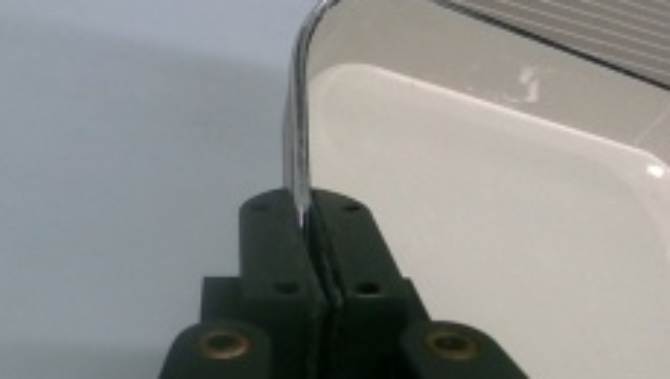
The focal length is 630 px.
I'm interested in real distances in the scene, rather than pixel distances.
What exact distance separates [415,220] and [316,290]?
0.387 ft

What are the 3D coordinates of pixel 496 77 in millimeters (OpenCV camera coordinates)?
(54, -38, 227)

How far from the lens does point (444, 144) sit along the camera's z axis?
21.8 cm

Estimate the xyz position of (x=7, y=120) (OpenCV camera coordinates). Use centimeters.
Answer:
(-14.0, -3.0, 25.4)

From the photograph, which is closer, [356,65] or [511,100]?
[356,65]

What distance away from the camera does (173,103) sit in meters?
0.29

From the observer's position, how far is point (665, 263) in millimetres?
246

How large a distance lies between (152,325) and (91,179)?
68 millimetres

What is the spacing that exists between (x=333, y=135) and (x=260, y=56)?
0.15 metres

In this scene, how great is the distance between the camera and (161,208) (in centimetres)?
26.8

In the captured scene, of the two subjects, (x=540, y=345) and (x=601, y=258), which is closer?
(x=540, y=345)

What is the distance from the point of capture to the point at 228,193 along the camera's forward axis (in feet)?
0.94

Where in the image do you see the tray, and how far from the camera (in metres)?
(552, 249), 0.222 metres

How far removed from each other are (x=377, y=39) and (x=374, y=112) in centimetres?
2.3

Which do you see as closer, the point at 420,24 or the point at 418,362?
the point at 418,362

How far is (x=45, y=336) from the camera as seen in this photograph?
0.731 ft

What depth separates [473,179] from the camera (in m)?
0.22

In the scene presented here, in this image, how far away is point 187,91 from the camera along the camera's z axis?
30.2cm
